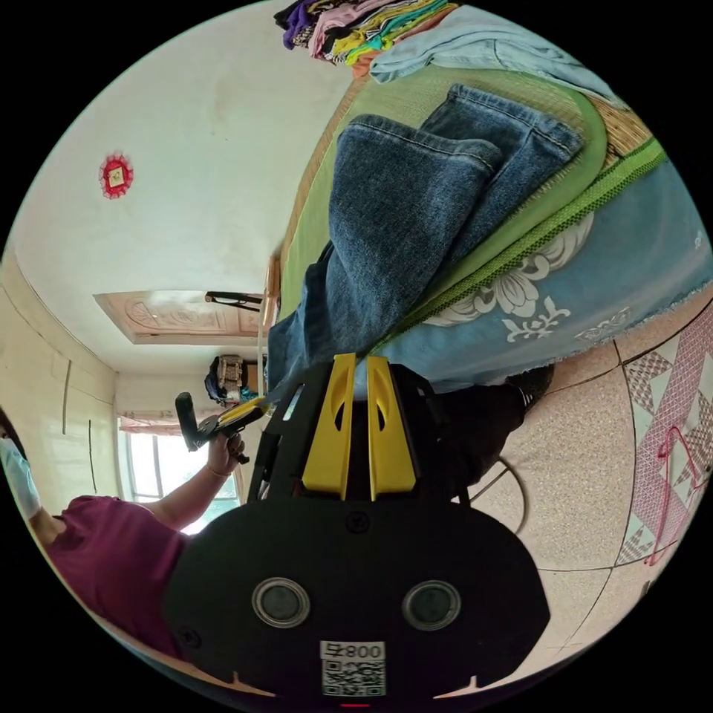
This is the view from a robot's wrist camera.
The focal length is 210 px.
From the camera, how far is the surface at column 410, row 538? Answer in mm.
40 mm.
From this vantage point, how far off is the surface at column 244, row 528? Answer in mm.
40 mm.
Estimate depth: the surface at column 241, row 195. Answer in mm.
787 mm.
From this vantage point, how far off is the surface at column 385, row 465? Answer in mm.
65 mm.
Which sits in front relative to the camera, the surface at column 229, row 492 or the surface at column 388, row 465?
The surface at column 388, row 465.
